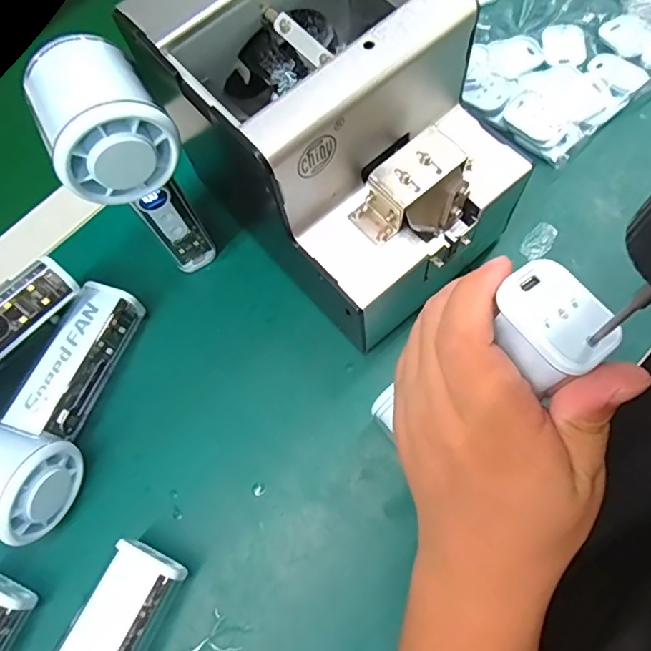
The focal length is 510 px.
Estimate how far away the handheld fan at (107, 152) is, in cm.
28.7
